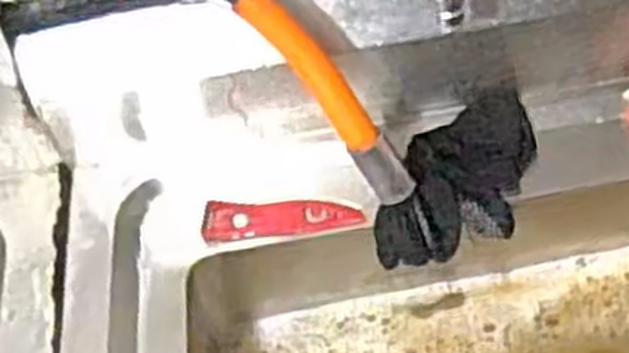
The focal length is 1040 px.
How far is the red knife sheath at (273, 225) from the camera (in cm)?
68.7
